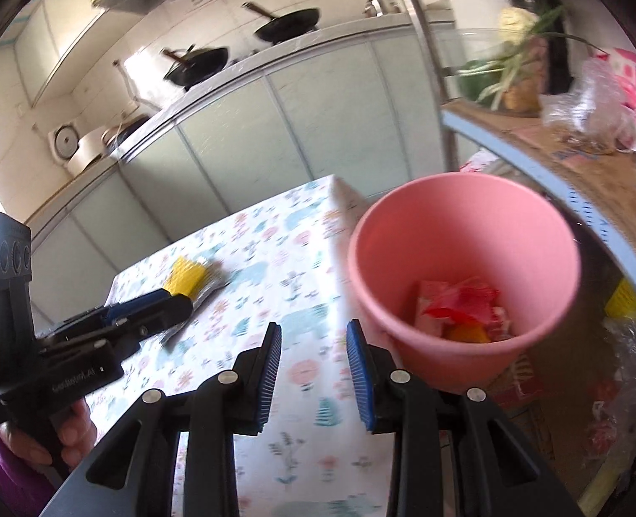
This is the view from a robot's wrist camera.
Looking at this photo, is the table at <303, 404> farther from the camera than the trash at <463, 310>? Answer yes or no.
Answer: No.
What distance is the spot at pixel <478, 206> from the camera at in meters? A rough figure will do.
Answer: 0.27 m.
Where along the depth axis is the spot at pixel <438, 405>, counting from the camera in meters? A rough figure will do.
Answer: 0.06 m.
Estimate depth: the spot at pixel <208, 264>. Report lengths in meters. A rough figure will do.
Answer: 0.34 m.
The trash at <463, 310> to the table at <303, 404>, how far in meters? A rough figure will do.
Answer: 0.25 m.
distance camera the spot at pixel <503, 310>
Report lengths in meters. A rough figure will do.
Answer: 0.31 m.
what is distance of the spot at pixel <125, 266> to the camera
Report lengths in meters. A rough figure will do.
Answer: 0.82 m.
